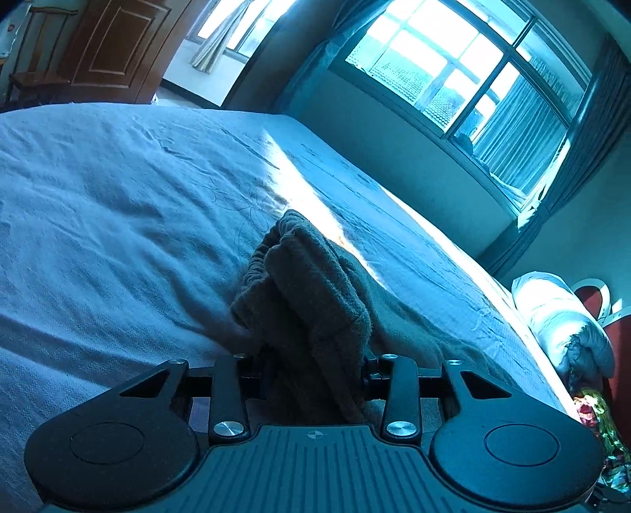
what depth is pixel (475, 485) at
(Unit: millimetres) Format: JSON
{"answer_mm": 39}
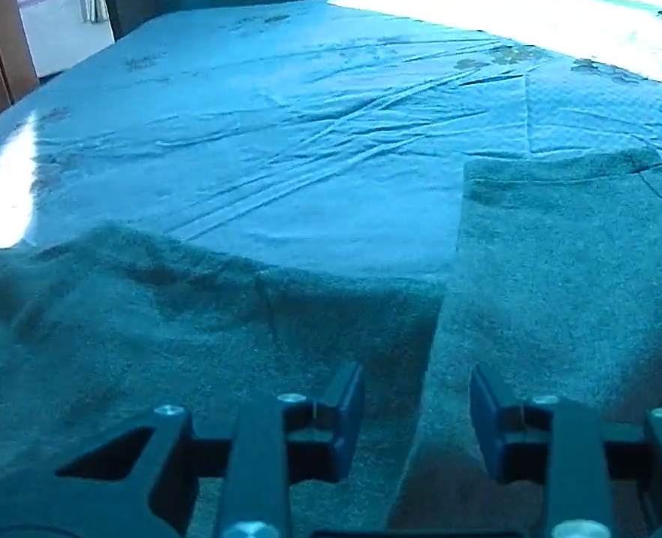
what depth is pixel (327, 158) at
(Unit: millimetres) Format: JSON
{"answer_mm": 451}
